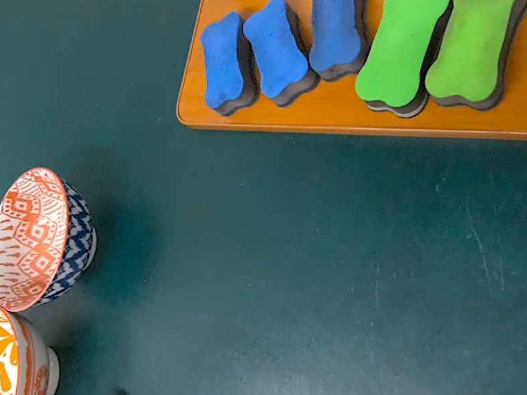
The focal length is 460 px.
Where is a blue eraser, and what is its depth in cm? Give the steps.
Pixel: (291, 78)
Edges: (264, 8), (295, 98)
Apparent size = √((295 - 264)² + (98 - 8)²) = 95 px
Real size ≈ 6.9 cm
Depth = focal length · real size / apparent size = 460 · 6.9 / 95 = 33.4 cm
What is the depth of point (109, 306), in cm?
39.7
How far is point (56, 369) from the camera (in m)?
0.413
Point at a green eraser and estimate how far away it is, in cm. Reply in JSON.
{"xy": [467, 72], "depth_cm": 24.6}
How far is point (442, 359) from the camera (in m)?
0.247
